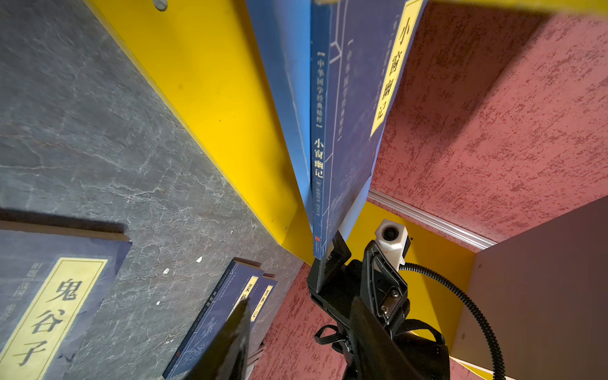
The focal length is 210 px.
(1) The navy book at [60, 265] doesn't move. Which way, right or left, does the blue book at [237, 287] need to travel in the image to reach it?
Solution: left
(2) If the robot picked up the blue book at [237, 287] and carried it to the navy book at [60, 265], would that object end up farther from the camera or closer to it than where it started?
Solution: closer
